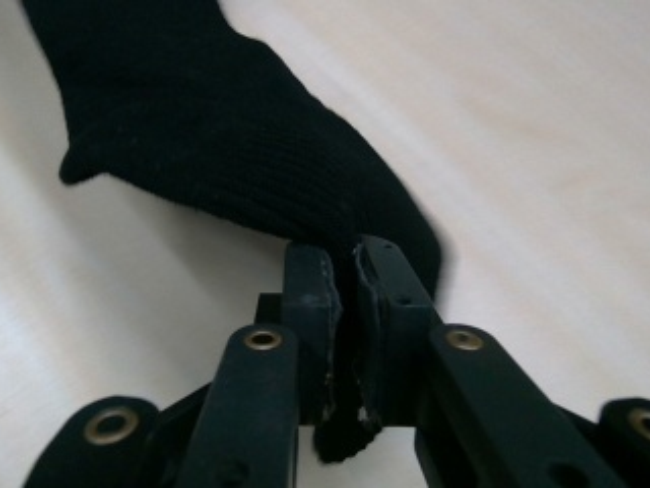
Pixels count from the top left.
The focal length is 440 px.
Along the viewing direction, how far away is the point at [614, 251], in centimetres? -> It's about 20.0 centimetres away.
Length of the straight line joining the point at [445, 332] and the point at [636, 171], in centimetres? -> Straight line: 19.7 centimetres.
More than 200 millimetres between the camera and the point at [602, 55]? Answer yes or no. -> Yes.
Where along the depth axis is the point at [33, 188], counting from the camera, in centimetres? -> 15.5 centimetres or so.
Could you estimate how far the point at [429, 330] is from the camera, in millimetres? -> Estimated at 81 millimetres.
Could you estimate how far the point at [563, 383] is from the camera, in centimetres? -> Roughly 17.2 centimetres from the viewpoint.
